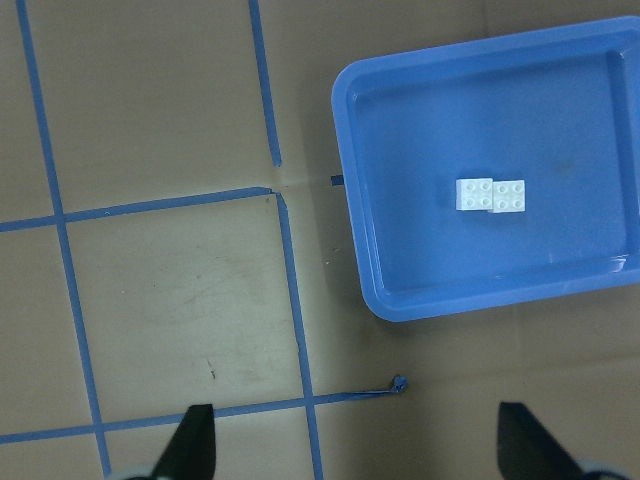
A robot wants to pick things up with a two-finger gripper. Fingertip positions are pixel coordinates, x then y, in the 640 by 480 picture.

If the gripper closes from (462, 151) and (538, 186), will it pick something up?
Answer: No

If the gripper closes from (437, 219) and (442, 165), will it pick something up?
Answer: No

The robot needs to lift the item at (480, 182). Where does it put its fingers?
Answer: [[485, 221], [488, 169]]

